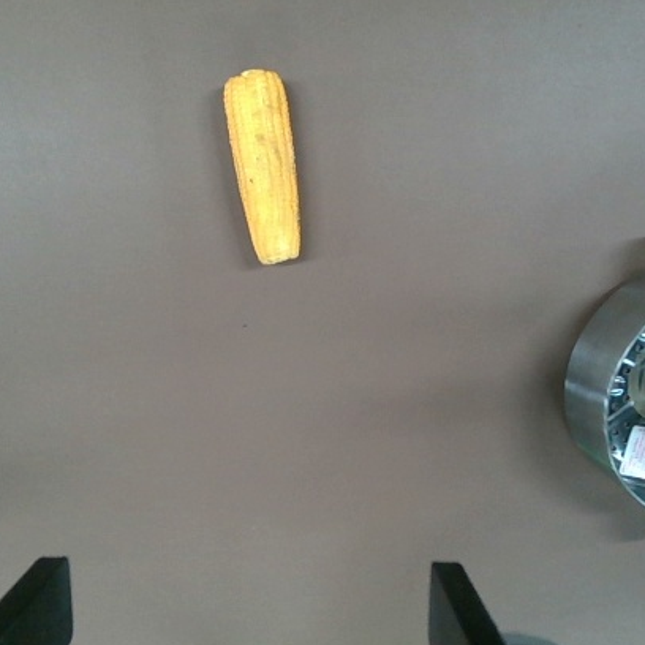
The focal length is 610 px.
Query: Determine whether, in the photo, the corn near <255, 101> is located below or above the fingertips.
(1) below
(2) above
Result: (2) above
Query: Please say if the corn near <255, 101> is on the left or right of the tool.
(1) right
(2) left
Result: (2) left
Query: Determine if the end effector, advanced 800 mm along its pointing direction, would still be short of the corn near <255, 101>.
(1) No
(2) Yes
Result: (1) No
